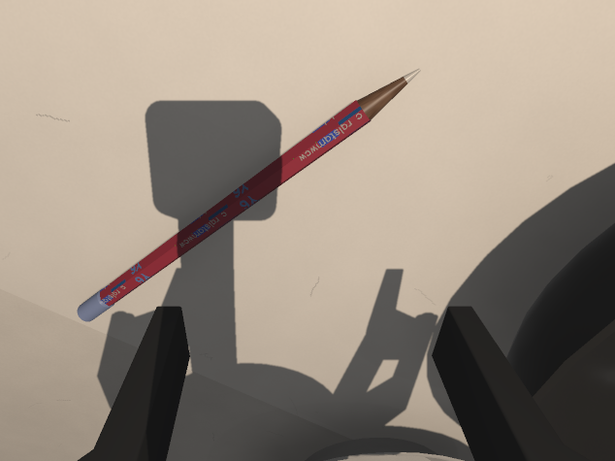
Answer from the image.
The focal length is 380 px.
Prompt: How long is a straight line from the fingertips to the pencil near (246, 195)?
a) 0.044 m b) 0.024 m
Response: a

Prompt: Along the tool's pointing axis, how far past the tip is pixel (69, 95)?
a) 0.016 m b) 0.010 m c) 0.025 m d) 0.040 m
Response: d

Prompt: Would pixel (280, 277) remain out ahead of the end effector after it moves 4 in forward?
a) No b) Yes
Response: a

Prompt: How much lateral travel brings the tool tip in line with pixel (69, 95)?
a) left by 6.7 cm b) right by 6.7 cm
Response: a

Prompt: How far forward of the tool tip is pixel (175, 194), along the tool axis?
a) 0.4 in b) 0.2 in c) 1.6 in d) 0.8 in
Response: c

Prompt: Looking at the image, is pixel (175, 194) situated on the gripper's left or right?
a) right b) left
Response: b

